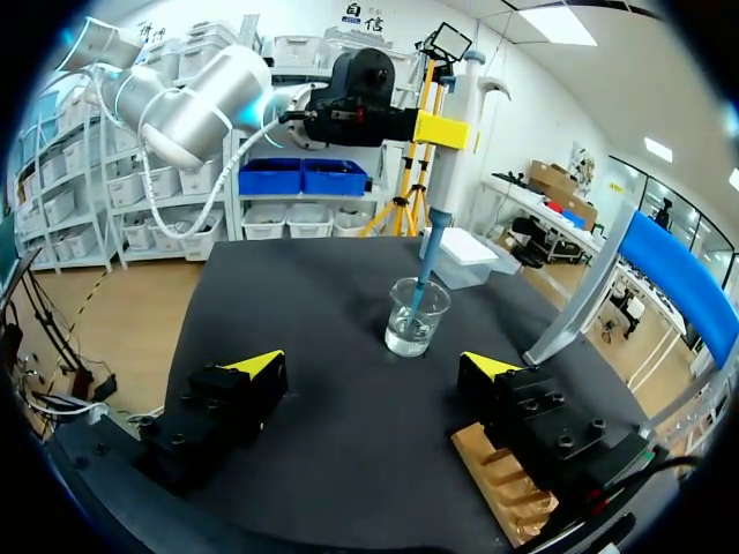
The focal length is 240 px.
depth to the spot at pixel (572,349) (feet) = 1.1
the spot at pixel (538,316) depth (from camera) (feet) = 1.3
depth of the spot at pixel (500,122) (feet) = 7.1
